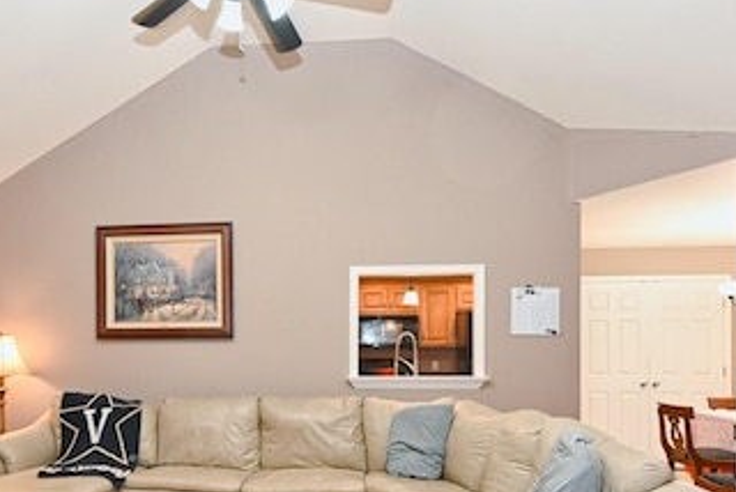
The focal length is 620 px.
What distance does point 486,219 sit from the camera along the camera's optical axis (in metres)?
4.65

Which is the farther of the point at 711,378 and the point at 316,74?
the point at 711,378

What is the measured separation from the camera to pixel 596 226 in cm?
564

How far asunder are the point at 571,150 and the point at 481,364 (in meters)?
1.65

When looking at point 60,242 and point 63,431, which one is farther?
point 60,242

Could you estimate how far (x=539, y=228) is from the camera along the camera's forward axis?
15.2 feet

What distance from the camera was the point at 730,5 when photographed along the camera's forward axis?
305cm

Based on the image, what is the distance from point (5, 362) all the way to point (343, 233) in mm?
2712

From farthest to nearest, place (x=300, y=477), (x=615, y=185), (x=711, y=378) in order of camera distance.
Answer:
1. (x=711, y=378)
2. (x=615, y=185)
3. (x=300, y=477)

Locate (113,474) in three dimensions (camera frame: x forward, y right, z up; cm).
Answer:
(353, -158, -142)

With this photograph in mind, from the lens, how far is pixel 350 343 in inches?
178

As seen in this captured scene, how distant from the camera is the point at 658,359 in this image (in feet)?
21.7

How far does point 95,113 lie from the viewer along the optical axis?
4763 millimetres

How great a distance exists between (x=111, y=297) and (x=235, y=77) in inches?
75.9

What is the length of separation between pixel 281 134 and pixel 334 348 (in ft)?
5.42

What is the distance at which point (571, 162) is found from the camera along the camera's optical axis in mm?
4696

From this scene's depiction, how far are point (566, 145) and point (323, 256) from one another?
75.1 inches

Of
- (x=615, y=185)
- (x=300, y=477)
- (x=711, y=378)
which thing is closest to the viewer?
(x=300, y=477)

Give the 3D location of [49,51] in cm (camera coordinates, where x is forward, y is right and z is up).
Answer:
(393, -201, 119)

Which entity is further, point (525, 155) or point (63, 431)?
point (525, 155)

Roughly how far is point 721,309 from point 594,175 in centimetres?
317

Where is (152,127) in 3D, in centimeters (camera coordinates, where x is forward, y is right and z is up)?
(481, -167, 88)

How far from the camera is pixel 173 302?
180 inches
